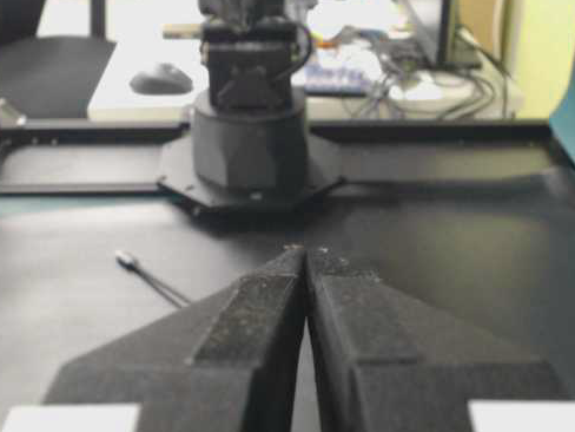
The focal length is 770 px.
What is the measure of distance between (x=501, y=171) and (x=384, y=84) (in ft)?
1.10

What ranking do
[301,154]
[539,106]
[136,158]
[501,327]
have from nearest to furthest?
1. [501,327]
2. [301,154]
3. [136,158]
4. [539,106]

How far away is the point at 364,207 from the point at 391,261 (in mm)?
107

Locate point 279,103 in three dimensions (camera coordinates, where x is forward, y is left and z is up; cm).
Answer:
(67.0, 0.7, 9.8)

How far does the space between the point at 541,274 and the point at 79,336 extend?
1.330 ft

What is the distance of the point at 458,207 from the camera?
31.38 inches

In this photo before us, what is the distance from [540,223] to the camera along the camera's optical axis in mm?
769

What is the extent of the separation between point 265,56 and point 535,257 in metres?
0.31

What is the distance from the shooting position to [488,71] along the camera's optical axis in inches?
49.22

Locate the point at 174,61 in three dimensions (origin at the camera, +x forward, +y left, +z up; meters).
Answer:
(1.295, 0.188, 0.257)

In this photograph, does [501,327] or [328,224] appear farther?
[328,224]

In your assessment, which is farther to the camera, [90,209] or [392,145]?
[392,145]

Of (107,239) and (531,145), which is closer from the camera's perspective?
(107,239)

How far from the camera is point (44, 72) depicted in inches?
76.02

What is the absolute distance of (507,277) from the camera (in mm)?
681

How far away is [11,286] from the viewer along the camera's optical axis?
671 mm

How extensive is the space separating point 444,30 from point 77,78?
1068mm

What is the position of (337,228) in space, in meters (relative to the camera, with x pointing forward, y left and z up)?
(0.758, -0.050, -0.012)

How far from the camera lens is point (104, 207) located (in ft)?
2.61

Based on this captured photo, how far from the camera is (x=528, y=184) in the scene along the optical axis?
0.85 meters

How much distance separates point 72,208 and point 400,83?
57.6 centimetres

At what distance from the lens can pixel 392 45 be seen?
4.361 ft

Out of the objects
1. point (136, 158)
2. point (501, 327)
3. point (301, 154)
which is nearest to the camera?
point (501, 327)
